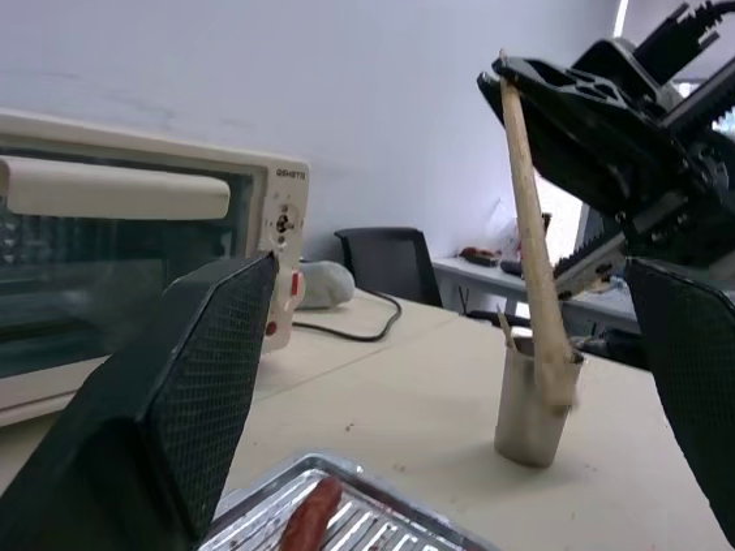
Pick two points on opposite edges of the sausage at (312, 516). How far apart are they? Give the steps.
Actual size ≈ 1.9 cm
Endpoints: (296, 510), (328, 522)
Size in pixels = √((328 − 296)² + (522 − 510)²) = 34 px
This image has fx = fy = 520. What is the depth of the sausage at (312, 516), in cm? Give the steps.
Depth = focal length × actual size ÷ size in pixels = 520 × 1.9 ÷ 34 = 29.1 cm
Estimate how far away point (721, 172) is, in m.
0.197
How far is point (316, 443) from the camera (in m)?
0.377
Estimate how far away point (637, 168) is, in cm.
18.3
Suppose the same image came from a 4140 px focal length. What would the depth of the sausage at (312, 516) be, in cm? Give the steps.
Depth = focal length × actual size ÷ size in pixels = 4140 × 1.9 ÷ 34 = 231.4 cm
